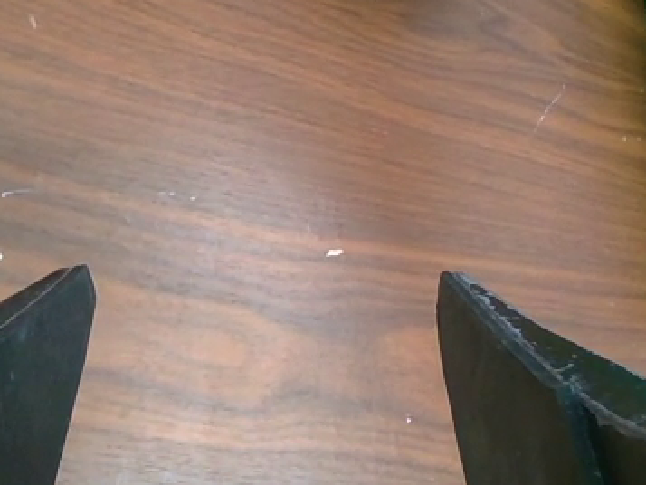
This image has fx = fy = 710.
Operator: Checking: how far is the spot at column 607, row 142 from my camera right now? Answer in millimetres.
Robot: 423
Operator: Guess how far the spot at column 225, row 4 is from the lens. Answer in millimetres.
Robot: 334
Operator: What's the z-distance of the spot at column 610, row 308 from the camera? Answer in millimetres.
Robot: 409
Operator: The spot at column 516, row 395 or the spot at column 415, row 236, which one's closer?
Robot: spot at column 516, row 395
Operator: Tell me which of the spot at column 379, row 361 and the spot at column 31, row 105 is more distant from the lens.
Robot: spot at column 379, row 361
